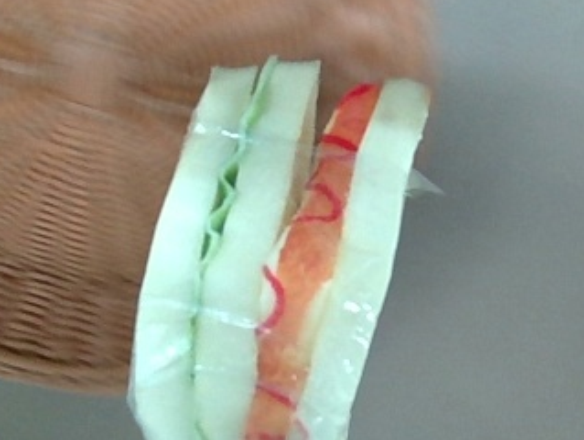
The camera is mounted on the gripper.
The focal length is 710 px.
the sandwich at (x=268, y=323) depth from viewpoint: 12.7 cm
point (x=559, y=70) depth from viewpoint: 33.4 cm
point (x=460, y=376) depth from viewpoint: 39.7 cm
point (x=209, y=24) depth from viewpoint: 32.4 cm
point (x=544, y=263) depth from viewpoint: 37.0 cm
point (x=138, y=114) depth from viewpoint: 34.0 cm
